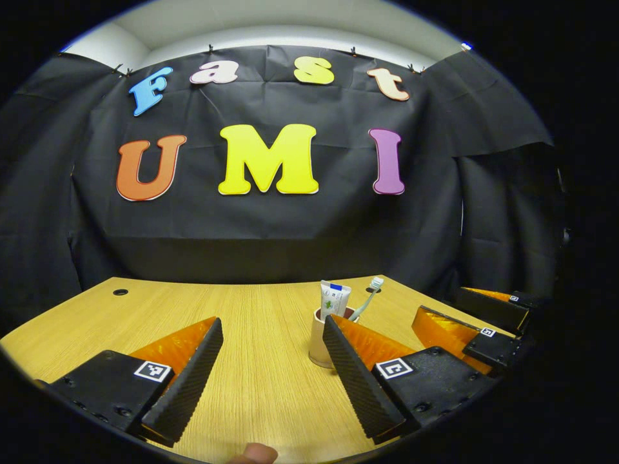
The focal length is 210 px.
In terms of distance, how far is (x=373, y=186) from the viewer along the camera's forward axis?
1.684 ft

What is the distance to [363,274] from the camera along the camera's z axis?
0.577 meters

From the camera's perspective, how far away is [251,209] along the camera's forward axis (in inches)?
19.71

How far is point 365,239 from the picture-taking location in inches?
21.83

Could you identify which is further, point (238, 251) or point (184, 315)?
point (238, 251)

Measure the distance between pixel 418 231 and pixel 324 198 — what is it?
1.040 feet

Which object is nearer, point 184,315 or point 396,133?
point 184,315

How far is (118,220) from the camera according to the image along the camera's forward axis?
0.405m

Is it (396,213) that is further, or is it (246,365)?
(396,213)

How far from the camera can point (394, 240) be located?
57.1cm

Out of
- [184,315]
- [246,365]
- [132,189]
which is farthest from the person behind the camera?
[132,189]

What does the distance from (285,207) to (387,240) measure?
0.307 meters

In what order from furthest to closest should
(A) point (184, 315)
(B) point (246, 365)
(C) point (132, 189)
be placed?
(C) point (132, 189), (A) point (184, 315), (B) point (246, 365)

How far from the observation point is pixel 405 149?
19.81 inches

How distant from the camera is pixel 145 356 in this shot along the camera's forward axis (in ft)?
0.186

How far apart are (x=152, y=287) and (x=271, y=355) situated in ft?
1.309

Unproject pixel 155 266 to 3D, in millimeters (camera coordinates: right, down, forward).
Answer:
(-427, 110, 454)

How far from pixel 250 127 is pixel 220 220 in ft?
0.981

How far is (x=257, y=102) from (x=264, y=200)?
33.6 cm

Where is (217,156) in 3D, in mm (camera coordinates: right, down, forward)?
(-234, -230, 473)

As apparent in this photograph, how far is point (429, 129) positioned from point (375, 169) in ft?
0.837

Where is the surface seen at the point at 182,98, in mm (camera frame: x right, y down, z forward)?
(-367, -492, 422)

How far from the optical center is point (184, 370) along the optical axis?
5.8 centimetres
